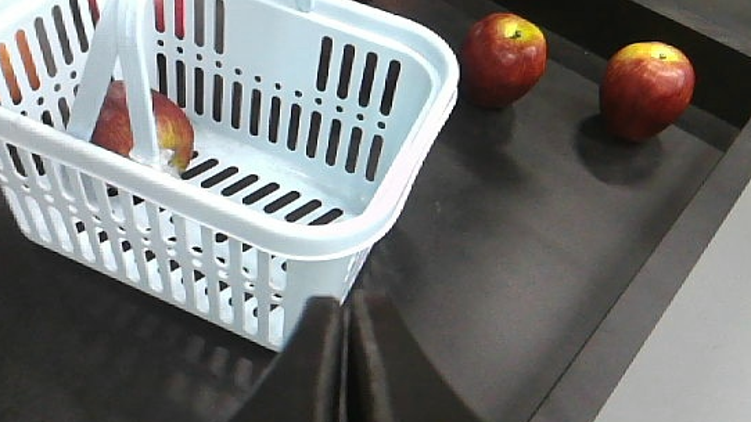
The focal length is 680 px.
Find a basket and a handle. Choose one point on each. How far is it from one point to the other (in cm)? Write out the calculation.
Basket: pixel (315, 94), depth: about 47.6 cm
Handle: pixel (124, 24), depth: about 27.2 cm
Difference across the image: about 6.6 cm
Depth difference = 47.6 - 27.2 = 20.4 cm
Straight-line distance = sqrt(difference across the image^2 + depth difference^2) = sqrt(6.6^2 + 20.4^2) = 21.4 cm
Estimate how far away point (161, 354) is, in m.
0.409
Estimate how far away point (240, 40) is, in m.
0.472
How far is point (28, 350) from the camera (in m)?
0.399
